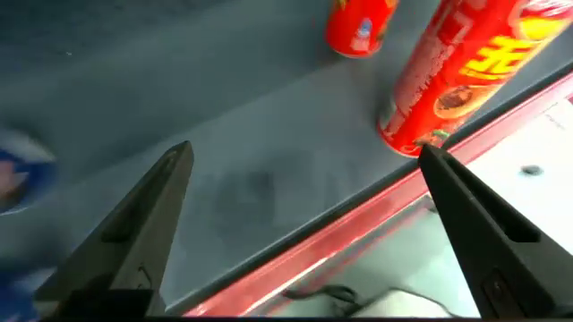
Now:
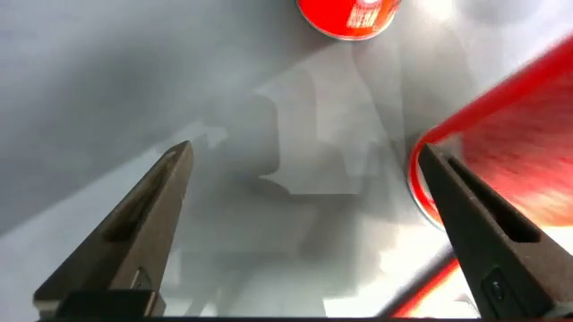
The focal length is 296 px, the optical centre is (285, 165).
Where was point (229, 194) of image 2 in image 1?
[289, 126]
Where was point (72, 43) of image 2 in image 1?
[203, 48]
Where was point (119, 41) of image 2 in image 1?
[229, 48]
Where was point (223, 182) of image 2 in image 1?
[286, 120]
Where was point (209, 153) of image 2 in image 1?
[278, 105]
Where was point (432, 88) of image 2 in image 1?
hidden
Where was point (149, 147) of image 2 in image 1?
[245, 100]
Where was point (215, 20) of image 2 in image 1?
[283, 39]
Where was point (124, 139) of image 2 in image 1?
[231, 96]
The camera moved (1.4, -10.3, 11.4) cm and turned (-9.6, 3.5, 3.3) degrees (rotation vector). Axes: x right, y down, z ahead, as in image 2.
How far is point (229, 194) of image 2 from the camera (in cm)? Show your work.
In image 1: (289, 126)
Lens distortion: small
Without the rotation = (289, 126) rotated by (9.6, -3.5, -3.3) degrees = (267, 74)
Disparity in y = 74 - 194 = -120 px
Pixels from centre = 74 - 165 = -91 px
Depth = (focal length · move down - pixels from centre · move ahead) / disparity = (296 · (-10.3) - (-91) · 11.4) / (-120) = (-3048.8 - (-1037.4)) / (-120) = -2011.4 / (-120) = 16.8 cm
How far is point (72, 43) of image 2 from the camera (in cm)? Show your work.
In image 1: (203, 48)
Lens distortion: small
Without the rotation = (203, 48) rotated by (9.6, -3.5, -3.3) degrees = (166, -11)
Disparity in x = 166 - 72 = 94 px
Pixels from centre = 166 - 285 = -119 px
Depth = (focal length · move right - pixels from centre · move ahead) / disparity = (296 · 1.4 - (-119) · 11.4) / 94 = (414.4 - (-1356.6)) / 94 = 1771 / 94 = 18.8 cm
